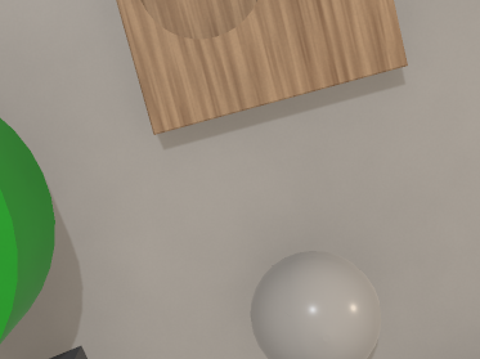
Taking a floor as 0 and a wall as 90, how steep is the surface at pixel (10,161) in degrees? about 90°
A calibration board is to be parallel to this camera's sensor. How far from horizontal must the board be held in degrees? about 8°
